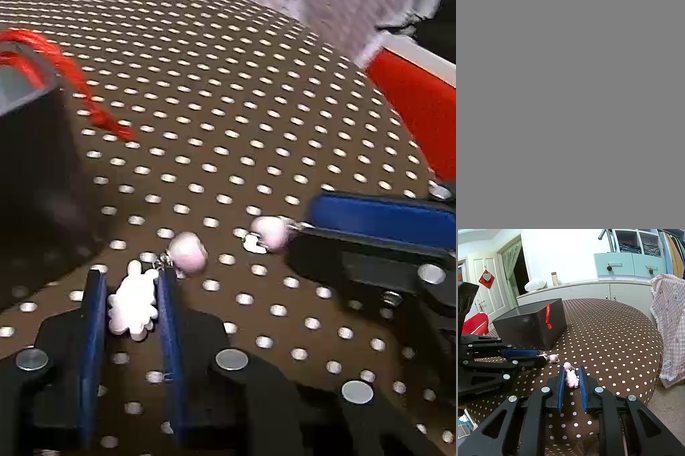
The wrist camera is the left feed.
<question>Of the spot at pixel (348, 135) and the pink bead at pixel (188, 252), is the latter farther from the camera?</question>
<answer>no</answer>
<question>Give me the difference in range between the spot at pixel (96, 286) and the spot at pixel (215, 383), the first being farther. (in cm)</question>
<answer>about 2.6 centimeters</answer>
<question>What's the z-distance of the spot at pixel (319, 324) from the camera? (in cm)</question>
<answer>about 12.5 centimeters</answer>
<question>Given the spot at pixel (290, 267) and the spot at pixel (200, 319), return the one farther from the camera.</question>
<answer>the spot at pixel (290, 267)</answer>
